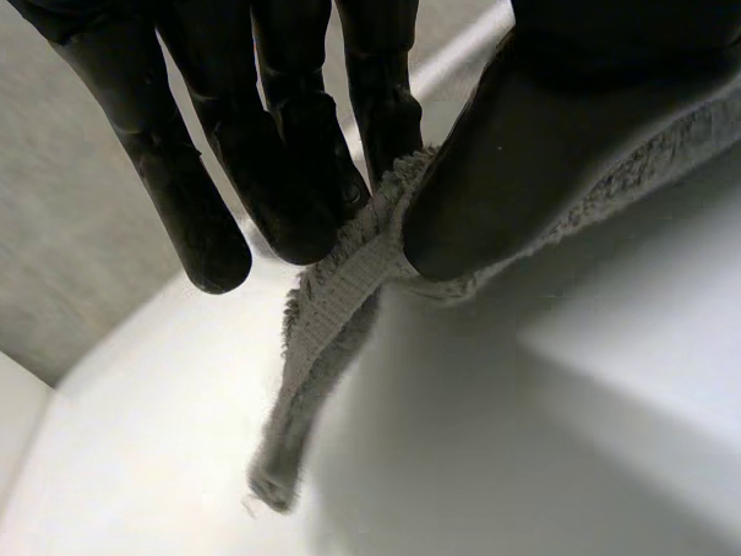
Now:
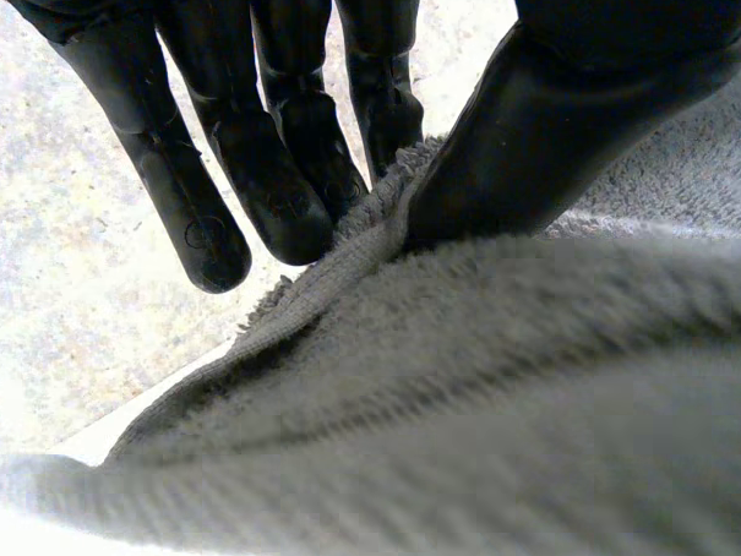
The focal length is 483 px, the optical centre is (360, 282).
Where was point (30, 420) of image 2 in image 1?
[119, 290]
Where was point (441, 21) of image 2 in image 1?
out of view
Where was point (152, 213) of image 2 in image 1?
hidden
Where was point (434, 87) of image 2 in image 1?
out of view
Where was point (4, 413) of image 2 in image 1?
[100, 286]
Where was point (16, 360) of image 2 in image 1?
[97, 247]
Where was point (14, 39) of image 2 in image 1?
out of view
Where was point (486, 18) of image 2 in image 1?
out of view
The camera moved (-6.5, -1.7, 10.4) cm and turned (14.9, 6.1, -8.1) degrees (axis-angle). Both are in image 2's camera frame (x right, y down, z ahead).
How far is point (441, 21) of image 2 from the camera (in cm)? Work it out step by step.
Same point in image 1: out of view, so can't triangulate
Depth ≈ 63.0 cm
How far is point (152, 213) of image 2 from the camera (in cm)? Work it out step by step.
Same point in image 1: hidden, so can't triangulate
Depth ≈ 48.6 cm
